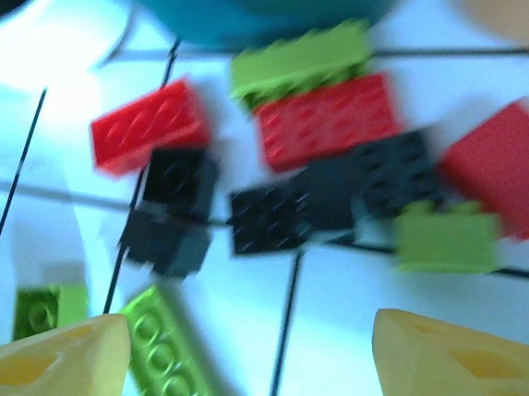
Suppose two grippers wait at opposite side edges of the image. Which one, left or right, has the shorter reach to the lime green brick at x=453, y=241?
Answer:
right
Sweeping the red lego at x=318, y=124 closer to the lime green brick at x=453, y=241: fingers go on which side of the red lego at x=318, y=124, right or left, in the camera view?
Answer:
left
